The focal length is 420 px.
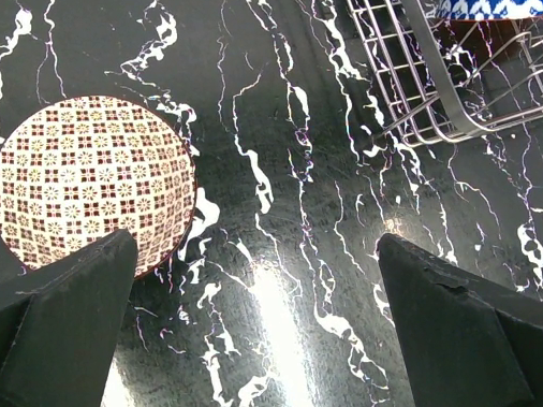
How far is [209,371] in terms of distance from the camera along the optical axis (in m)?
0.304

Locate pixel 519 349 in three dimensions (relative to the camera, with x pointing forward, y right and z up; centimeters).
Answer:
(7.0, 4.1, -2.4)

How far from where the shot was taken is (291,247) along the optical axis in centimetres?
33.6

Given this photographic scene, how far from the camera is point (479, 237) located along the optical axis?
15.31 inches

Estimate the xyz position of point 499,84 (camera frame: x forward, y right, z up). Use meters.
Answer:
(0.427, 0.235, 0.123)

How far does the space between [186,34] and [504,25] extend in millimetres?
341

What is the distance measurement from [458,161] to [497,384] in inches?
13.98

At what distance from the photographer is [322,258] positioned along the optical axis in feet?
1.123

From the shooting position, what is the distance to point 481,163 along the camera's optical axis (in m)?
0.404

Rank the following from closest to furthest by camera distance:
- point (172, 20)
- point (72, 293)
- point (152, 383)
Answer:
point (72, 293)
point (152, 383)
point (172, 20)

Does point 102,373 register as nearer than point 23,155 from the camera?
Yes

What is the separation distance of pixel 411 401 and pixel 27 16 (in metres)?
0.426

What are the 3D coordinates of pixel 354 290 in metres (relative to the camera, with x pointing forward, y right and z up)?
(0.346, 0.068, -0.071)

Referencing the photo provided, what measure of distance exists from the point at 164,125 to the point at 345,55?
0.652 feet

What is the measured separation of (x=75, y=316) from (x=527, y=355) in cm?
9.6

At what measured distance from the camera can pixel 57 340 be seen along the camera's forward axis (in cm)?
9.4

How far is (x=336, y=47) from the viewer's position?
0.379 metres

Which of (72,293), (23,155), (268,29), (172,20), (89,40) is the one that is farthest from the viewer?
(268,29)

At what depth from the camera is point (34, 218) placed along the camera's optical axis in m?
0.241

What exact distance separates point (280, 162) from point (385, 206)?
0.101 meters

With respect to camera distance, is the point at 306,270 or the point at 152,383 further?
the point at 306,270

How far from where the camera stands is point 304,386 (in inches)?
12.66
